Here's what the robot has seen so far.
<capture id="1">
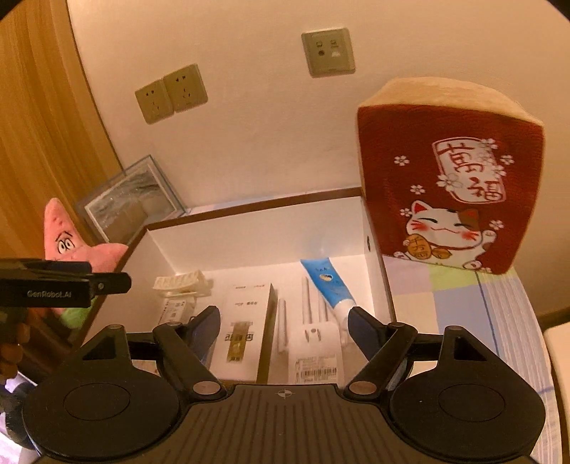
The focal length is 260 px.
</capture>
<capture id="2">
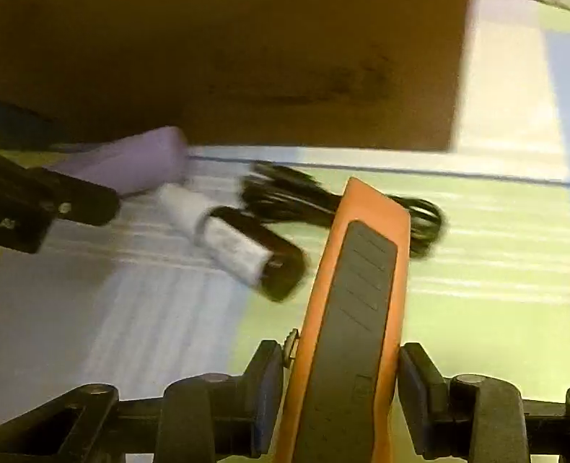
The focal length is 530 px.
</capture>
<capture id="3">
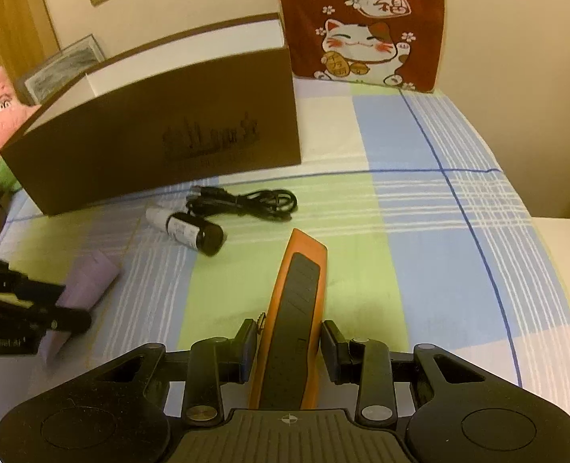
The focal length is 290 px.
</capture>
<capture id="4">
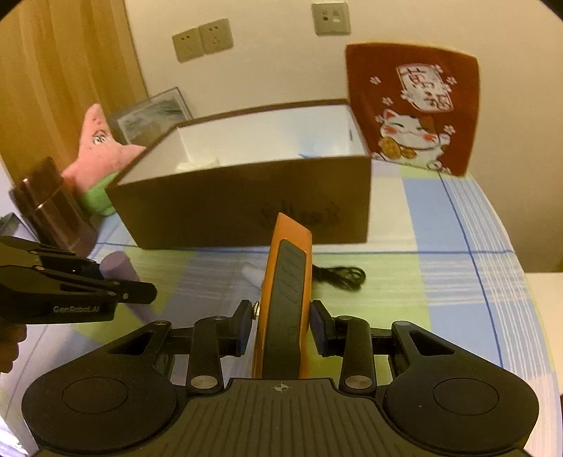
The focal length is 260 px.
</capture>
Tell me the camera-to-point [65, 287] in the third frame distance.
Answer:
7.8 inches.
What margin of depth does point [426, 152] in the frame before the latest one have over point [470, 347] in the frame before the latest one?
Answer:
5.3 inches.
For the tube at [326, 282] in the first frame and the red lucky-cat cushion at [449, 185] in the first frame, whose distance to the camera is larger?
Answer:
The tube.
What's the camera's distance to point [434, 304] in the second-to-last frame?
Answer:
7.0 inches.
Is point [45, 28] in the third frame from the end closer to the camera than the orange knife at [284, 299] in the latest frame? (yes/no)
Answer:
No.
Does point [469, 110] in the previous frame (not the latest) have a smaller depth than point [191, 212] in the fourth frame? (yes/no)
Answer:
No.
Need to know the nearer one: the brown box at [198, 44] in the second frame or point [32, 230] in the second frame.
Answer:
Point [32, 230] in the second frame.
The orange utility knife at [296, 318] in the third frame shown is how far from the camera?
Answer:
5.4 inches.
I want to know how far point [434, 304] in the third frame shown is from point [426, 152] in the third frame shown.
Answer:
7.0 inches.
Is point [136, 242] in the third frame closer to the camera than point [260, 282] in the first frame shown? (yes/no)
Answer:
Yes.
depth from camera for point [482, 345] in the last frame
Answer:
7.4 inches.
